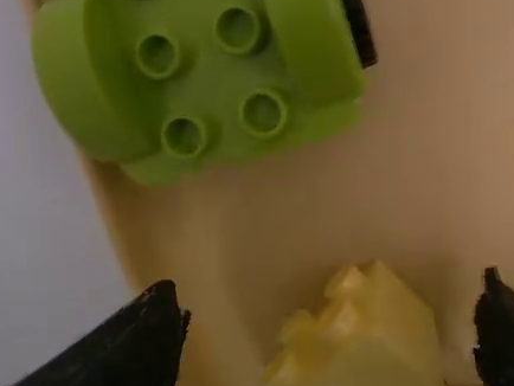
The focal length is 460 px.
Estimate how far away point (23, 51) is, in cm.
11.8
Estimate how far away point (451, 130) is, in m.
0.10
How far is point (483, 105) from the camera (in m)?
0.10
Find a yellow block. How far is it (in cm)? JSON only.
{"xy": [371, 354], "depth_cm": 9.1}
